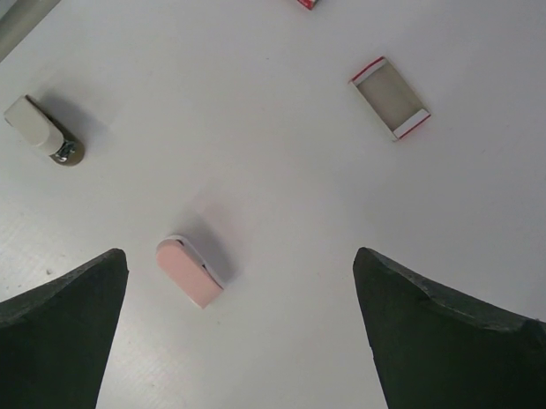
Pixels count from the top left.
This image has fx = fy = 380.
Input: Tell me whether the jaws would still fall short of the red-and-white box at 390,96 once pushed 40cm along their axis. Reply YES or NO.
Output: NO
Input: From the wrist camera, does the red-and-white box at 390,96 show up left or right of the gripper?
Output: right
